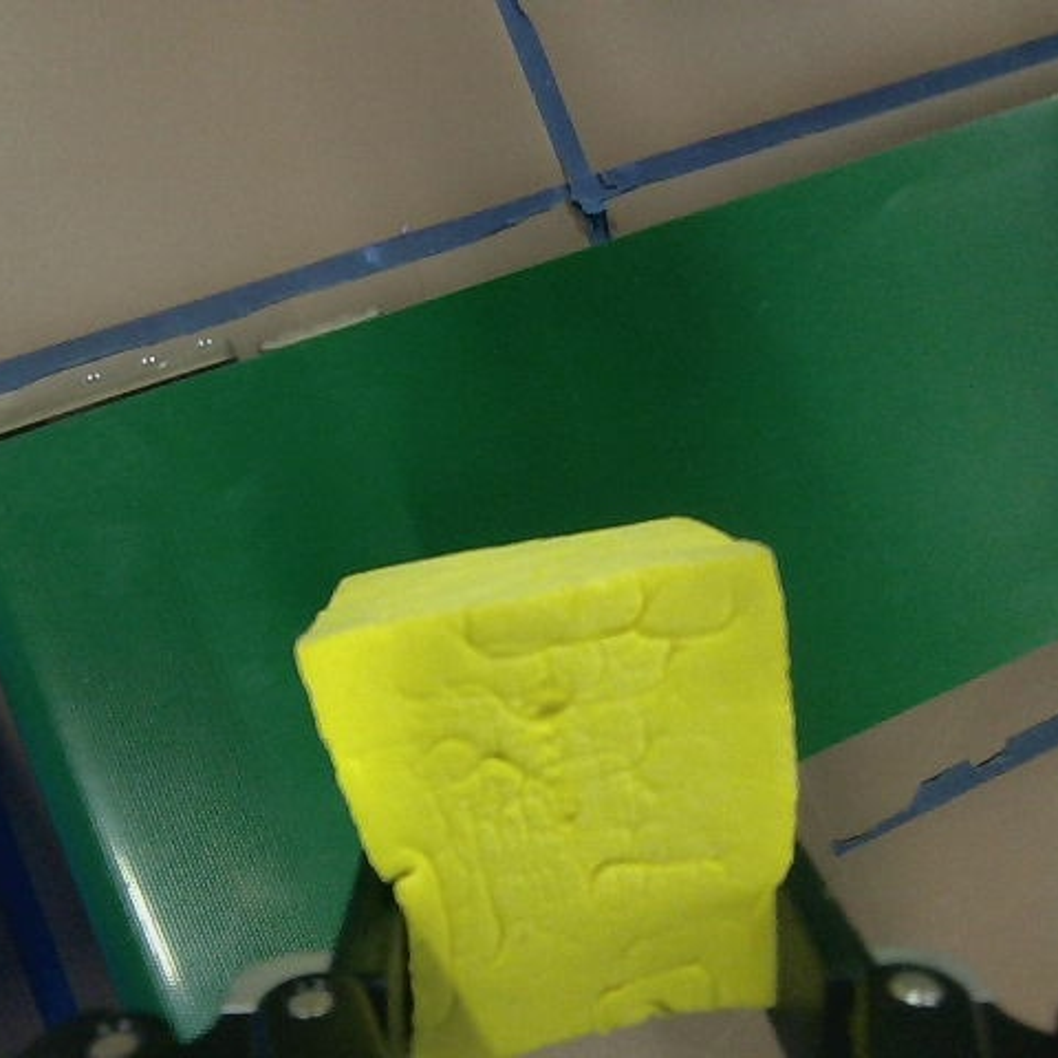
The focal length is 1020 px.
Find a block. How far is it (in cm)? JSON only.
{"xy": [560, 794], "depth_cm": 13.4}
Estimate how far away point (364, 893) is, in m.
0.13
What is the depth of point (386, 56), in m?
0.34
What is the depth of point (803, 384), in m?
0.27
